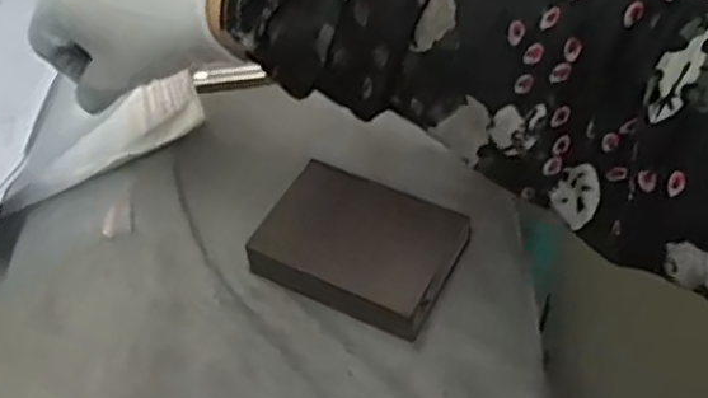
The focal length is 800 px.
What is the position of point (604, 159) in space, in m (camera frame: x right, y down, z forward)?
(0.096, -0.015, 0.306)

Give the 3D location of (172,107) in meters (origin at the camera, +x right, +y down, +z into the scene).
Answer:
(-0.110, -0.055, 0.490)

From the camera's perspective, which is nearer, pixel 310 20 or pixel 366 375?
pixel 310 20

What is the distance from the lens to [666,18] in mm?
285

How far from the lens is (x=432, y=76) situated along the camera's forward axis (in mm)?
322

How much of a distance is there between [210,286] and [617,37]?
0.780 ft

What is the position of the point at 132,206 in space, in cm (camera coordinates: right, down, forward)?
(-12.6, 0.5, 45.7)

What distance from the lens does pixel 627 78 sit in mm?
291

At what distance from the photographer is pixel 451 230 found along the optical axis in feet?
1.347

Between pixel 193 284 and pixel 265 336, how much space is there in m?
0.051

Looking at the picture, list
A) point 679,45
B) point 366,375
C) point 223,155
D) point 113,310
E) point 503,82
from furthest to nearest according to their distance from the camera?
point 223,155
point 113,310
point 366,375
point 503,82
point 679,45

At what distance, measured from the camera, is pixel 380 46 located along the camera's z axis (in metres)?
0.322

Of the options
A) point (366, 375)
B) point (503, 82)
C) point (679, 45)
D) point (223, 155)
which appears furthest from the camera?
point (223, 155)

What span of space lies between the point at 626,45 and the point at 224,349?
23.6 centimetres

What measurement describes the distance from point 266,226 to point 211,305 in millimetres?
50

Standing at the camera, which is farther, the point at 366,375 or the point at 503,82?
the point at 366,375

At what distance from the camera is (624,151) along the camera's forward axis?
30.2cm

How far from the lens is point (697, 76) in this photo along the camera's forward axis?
269mm

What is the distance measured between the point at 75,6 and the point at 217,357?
0.591 ft

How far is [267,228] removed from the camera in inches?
16.30

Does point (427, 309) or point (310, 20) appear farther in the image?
point (427, 309)

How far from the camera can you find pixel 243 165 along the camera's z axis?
48.5 cm

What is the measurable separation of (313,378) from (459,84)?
159mm
